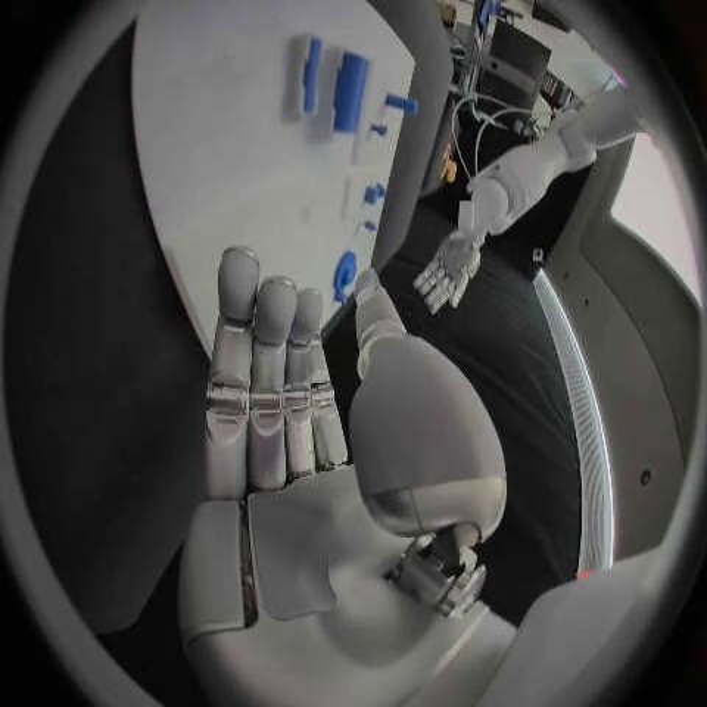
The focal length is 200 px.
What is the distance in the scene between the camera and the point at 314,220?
0.201 m

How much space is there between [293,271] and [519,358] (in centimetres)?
157.9

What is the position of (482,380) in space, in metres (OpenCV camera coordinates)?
(0.738, 0.127, 0.951)

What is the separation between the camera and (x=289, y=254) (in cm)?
18.8

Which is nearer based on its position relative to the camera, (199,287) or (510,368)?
(199,287)

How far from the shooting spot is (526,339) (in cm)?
126.2

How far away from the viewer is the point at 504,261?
6.748 feet

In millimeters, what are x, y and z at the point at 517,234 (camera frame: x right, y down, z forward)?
(2191, -1223, 1852)

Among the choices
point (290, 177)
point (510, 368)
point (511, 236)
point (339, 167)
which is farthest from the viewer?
point (511, 236)

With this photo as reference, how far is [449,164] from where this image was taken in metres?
1.454

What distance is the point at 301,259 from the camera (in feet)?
0.694

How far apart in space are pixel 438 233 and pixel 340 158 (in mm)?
2128

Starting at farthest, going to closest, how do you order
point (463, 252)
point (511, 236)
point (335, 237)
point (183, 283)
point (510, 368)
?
1. point (511, 236)
2. point (510, 368)
3. point (463, 252)
4. point (335, 237)
5. point (183, 283)

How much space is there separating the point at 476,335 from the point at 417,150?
40.74 inches

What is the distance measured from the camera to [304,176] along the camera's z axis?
0.508 ft

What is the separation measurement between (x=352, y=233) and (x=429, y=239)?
1810 millimetres

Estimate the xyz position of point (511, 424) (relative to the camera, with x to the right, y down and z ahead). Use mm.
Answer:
(878, 316, 830)

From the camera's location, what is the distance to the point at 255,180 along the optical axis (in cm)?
11.6

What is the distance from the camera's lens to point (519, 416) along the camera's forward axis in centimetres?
86.8

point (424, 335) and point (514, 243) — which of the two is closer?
point (424, 335)

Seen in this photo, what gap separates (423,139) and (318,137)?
0.456 meters

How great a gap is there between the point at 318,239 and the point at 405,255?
1427 mm

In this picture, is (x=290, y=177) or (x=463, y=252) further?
(x=463, y=252)
